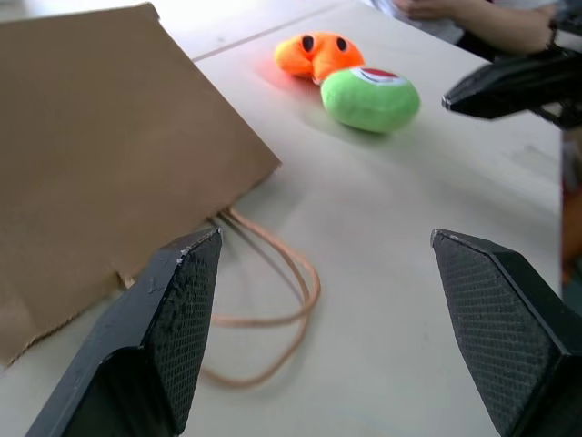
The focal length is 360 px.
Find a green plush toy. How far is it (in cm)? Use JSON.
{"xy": [366, 99], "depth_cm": 32.5}
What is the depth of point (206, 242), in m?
0.090
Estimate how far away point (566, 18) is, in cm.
23.0
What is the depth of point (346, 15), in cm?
55.2
